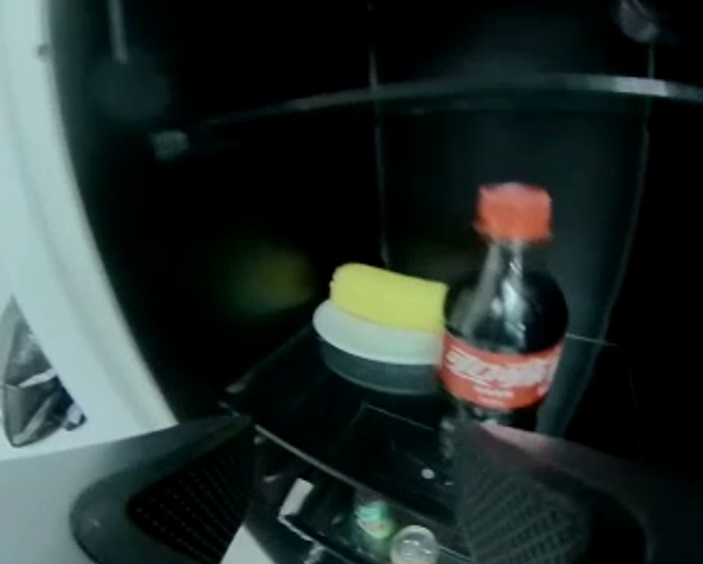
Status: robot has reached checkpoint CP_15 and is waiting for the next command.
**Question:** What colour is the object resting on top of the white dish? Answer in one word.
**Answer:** Yellow

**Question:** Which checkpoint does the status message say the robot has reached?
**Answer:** The robot has reached checkpoint CP_15.

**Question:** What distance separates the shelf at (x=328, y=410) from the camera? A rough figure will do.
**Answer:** Roughly 26 centimeters.

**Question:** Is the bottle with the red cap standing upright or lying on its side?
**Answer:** The bottle is standing upright.

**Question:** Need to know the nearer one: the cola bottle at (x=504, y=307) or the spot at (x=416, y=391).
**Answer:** The cola bottle at (x=504, y=307).

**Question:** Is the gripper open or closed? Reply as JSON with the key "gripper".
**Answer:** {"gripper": "open"}

